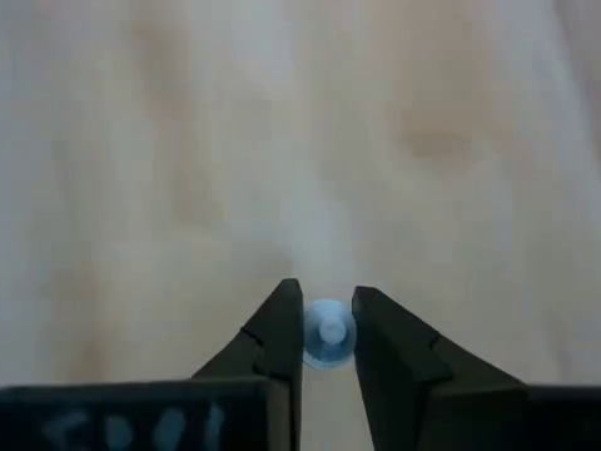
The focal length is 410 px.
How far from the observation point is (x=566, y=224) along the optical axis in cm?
17.7

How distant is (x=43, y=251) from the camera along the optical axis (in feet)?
0.51

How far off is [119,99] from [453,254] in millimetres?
154

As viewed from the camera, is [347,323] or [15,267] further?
[15,267]

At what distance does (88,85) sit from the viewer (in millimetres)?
167

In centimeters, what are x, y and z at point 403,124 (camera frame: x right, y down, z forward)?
(4.5, -4.4, 17.7)

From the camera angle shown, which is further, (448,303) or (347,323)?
(448,303)

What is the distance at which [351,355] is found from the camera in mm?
96

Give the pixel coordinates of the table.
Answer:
(142, 188)

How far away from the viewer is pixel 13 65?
0.544 feet

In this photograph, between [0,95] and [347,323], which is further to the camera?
[0,95]

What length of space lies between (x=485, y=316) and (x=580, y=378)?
0.156ft

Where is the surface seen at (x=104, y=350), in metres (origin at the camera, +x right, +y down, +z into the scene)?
(-0.075, 0.048, 0.153)

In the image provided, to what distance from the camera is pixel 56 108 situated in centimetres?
16.5

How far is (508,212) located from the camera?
175 mm

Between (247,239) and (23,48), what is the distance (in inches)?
4.89

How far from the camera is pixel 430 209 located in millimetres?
172

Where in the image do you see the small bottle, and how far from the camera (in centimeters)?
(328,337), 9.2 centimeters

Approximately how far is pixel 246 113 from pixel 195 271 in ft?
0.23
